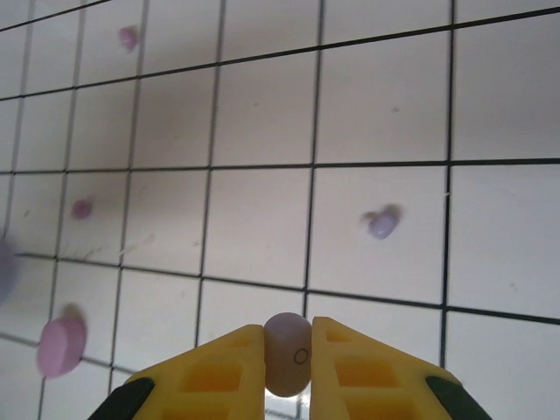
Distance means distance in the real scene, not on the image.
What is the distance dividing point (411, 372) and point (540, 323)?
20.7 centimetres

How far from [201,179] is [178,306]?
0.392ft

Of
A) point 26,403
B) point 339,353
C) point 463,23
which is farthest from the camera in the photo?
point 26,403

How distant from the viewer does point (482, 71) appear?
0.24m

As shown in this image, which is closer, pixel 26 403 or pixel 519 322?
pixel 519 322

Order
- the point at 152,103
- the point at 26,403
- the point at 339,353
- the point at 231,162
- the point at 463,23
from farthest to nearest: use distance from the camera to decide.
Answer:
1. the point at 26,403
2. the point at 152,103
3. the point at 231,162
4. the point at 463,23
5. the point at 339,353

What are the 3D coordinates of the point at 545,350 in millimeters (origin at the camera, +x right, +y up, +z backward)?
(164, -84, -211)

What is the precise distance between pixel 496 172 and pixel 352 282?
0.407ft

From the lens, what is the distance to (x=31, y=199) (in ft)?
1.37

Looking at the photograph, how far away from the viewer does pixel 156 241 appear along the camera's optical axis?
33.6 centimetres

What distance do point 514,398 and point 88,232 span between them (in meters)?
0.40

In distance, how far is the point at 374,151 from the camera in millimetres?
262

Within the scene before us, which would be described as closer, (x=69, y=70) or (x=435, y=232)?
(x=435, y=232)

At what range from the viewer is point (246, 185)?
0.30m

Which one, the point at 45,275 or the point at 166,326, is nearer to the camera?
the point at 166,326

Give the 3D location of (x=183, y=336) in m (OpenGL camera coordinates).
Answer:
(-0.088, -0.112, -0.314)

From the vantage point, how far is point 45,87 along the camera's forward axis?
0.42 metres

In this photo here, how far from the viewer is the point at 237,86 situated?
1.034 ft

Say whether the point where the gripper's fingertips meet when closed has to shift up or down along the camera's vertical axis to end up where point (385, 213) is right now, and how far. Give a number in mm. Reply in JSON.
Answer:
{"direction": "up", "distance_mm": 35}

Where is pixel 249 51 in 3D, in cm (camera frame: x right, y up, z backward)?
(-2.7, 14.8, -31.3)

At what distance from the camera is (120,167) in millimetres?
364

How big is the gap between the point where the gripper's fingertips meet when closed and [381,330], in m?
0.18

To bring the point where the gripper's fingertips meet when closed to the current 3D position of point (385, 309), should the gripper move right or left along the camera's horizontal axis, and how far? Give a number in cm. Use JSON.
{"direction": "right", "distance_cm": 7.4}

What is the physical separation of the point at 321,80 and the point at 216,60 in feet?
0.36

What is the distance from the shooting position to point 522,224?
0.724 ft

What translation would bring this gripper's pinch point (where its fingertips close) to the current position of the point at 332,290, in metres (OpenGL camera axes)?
(0.038, -0.025, -0.172)

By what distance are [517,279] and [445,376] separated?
0.654 ft
